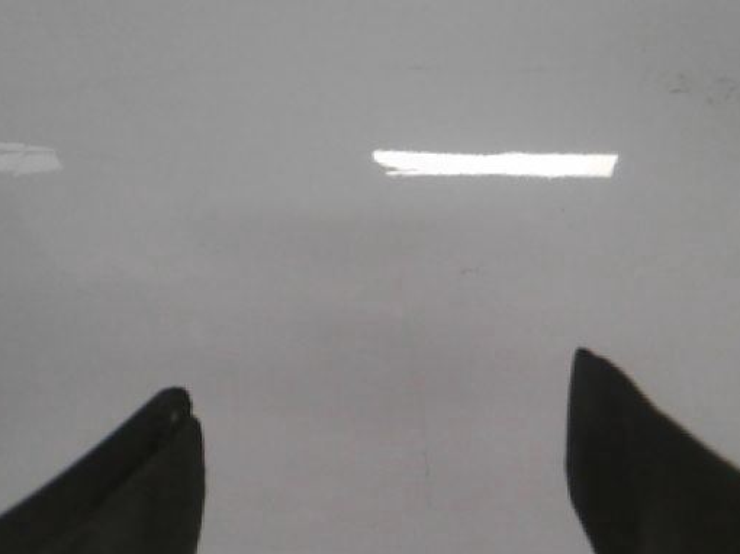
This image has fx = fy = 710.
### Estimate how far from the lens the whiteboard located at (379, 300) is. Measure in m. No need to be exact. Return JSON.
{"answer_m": 0.35}

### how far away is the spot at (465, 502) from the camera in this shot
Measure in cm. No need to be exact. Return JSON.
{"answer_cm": 36}

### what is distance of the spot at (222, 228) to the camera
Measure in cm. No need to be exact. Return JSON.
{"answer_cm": 36}

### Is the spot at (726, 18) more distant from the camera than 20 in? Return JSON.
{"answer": false}

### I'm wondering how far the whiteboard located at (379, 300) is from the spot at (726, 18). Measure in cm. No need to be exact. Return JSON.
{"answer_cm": 21}

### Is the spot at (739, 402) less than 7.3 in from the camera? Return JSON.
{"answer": false}

